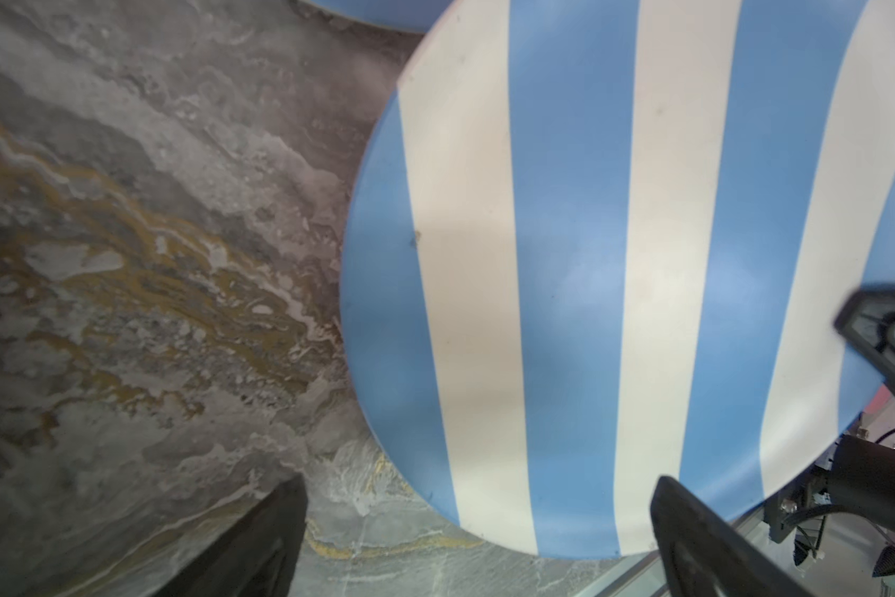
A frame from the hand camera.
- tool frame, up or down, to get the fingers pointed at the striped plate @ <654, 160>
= up
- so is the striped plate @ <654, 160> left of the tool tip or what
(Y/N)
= N
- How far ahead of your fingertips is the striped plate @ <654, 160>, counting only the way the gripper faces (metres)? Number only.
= 0.046
